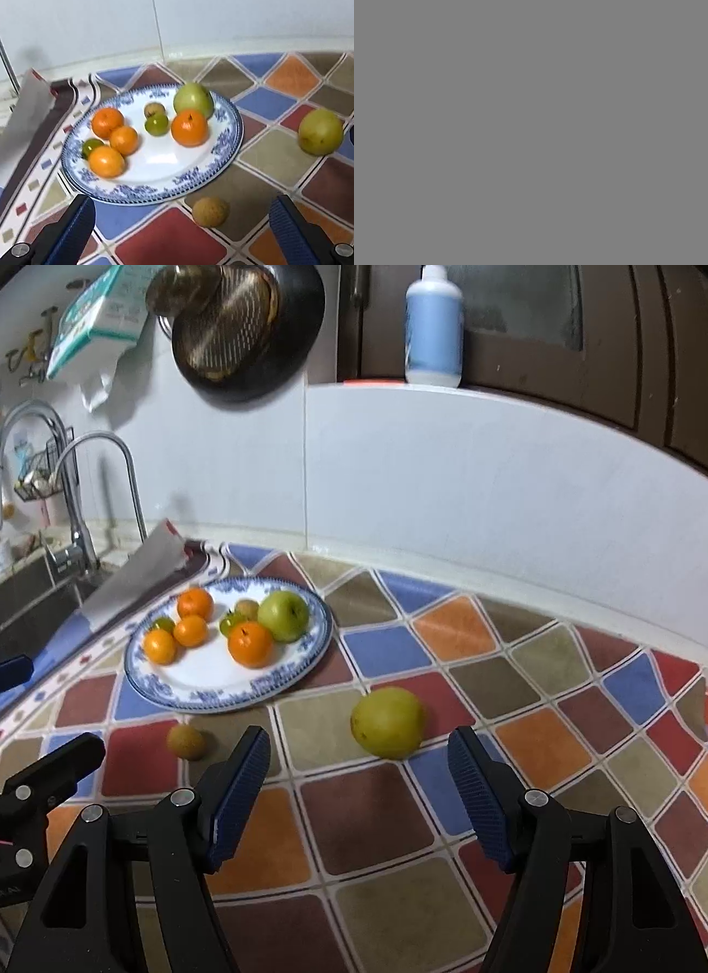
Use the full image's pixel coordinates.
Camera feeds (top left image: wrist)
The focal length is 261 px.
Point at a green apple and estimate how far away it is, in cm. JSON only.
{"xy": [193, 99], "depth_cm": 30.0}
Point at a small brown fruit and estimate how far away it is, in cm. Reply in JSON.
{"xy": [210, 211], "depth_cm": 19.7}
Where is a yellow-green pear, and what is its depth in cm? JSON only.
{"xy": [320, 132], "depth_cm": 22.9}
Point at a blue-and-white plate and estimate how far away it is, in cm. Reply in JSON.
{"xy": [219, 156], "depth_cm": 25.8}
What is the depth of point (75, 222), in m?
0.089
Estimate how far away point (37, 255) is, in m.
0.068
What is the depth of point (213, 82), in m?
0.391
